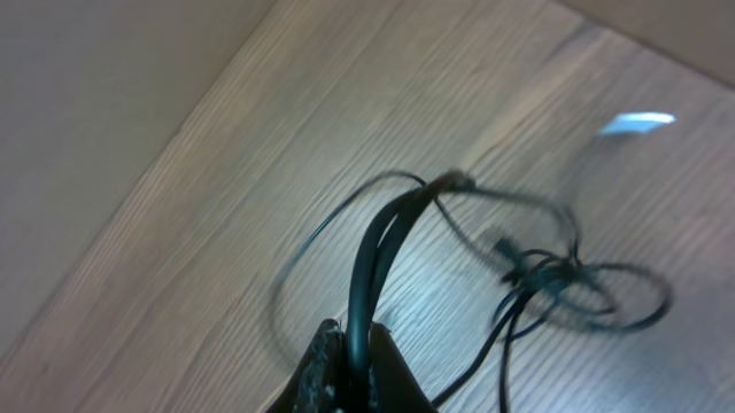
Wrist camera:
The z-distance from the camera to the spot at (498, 208) is 16.7 in.
The camera is separated from the spot at (69, 95) by 16.9 in.
Comparing the spot at (374, 138) with the spot at (562, 199), the object at greater depth is the spot at (374, 138).
Of the spot at (672, 203) and the spot at (380, 342), the camera is farther from the spot at (672, 203).
The 3D distance between the spot at (69, 95) and the spot at (374, 138) comes to 14.3 in.
As the crow flies, the spot at (562, 199) to the spot at (55, 309) is 29.5 in.
The depth of the spot at (55, 309) is 23.0 in.
Going straight from the spot at (498, 208) to the spot at (672, 203) covers 6.7 in.
